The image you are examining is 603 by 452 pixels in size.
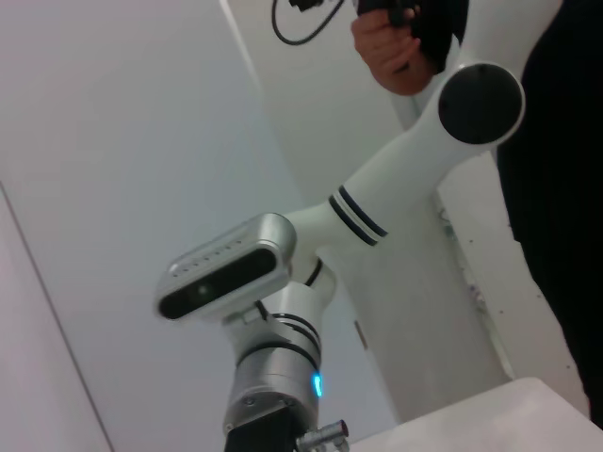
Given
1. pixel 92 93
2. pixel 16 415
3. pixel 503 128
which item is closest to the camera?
pixel 503 128

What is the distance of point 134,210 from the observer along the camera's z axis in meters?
0.79

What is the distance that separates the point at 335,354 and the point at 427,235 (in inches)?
56.82

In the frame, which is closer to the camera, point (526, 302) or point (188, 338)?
point (188, 338)

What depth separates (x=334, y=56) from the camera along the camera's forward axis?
2.06m

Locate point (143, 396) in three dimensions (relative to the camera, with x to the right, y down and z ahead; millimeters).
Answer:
(-211, 235, 806)

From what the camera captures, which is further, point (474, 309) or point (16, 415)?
point (474, 309)

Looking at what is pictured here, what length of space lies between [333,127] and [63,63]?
53.73 inches

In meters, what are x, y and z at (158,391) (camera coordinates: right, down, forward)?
(-0.190, 0.227, 0.805)

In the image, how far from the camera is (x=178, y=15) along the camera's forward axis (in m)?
0.76

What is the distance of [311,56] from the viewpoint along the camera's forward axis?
205.4 cm

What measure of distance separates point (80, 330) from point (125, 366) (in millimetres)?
81

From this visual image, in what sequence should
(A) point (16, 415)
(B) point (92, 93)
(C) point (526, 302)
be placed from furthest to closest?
(C) point (526, 302) > (B) point (92, 93) > (A) point (16, 415)

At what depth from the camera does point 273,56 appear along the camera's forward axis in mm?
2052

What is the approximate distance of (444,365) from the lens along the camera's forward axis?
2.12 metres

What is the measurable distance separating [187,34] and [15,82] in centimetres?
24.4

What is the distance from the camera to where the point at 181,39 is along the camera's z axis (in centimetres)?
76.4

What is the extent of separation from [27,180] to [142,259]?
7.46 inches

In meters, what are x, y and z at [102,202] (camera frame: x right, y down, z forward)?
(-0.263, -0.035, 0.788)

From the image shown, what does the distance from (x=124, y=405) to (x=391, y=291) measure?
141.8 centimetres

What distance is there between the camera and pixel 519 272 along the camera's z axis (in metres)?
1.92

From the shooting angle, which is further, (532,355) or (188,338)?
(532,355)

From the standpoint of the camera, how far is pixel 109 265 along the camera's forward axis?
0.79 meters
